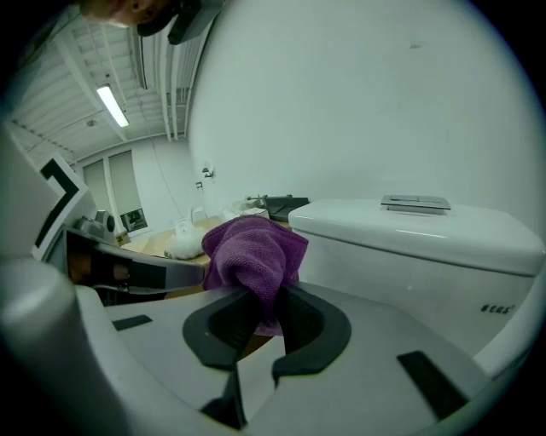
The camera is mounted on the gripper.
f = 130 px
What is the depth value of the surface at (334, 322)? 4.5 centimeters
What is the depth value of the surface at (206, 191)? 208.4 centimeters
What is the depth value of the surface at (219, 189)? 133.6 centimeters
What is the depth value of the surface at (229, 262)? 8.7 centimeters
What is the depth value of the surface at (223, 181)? 117.7 centimeters
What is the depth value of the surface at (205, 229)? 34.5 centimeters
